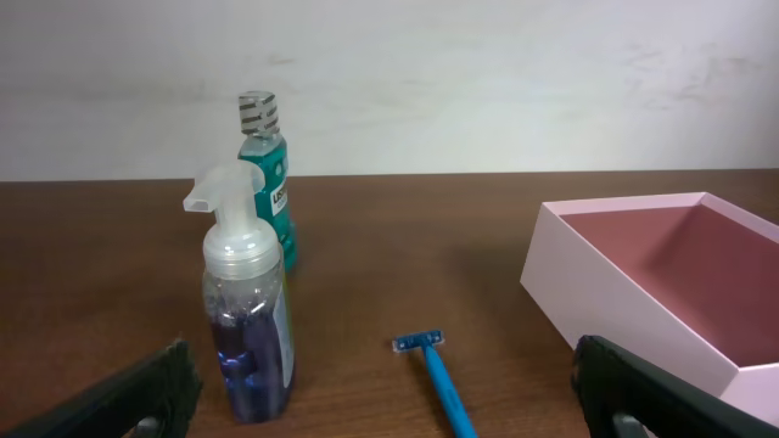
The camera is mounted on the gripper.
**After a horizontal flip (left swapped with right), which half of the image would the bottle at 245,285 be in, right or left?
[A] left
[B] right**
[B]

**Is it false that the bottle at 245,285 sits right of the photo's centre?
[A] yes
[B] no**
[A]

